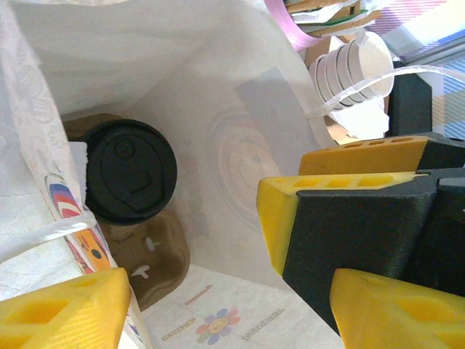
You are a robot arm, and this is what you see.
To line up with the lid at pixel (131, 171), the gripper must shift left.
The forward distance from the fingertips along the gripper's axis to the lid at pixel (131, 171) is 137 mm.
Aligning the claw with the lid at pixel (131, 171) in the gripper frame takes 78 mm left and 24 mm down.
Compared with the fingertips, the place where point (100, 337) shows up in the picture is lower.
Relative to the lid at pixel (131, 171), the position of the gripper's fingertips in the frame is lower.
